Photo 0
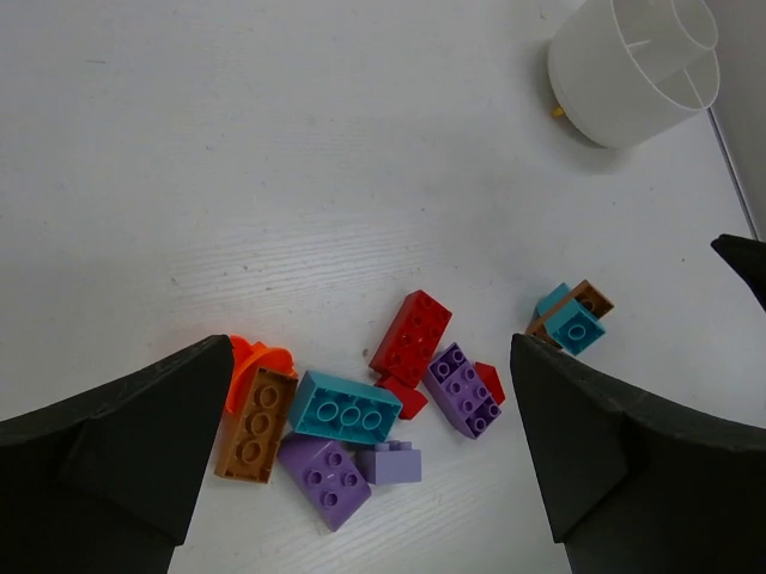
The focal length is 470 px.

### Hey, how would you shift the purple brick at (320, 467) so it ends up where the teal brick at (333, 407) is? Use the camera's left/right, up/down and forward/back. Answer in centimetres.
0.8 cm right, then 3.6 cm up, then 0.0 cm forward.

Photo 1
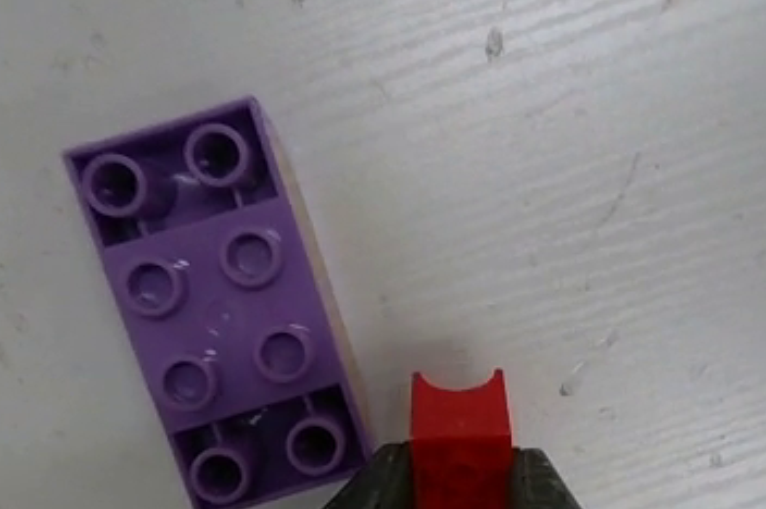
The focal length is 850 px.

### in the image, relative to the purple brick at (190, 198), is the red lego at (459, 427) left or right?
Right.

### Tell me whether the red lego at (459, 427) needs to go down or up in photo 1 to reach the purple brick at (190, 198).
Up.

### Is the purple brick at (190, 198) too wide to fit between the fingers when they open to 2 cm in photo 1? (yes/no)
Yes.

